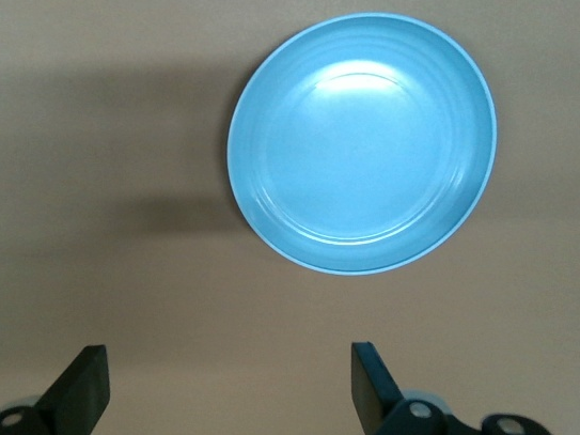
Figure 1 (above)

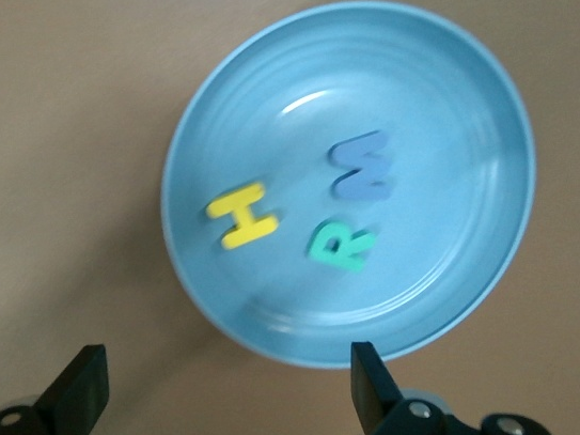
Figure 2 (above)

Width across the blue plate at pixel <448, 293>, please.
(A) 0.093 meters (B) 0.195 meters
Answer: B
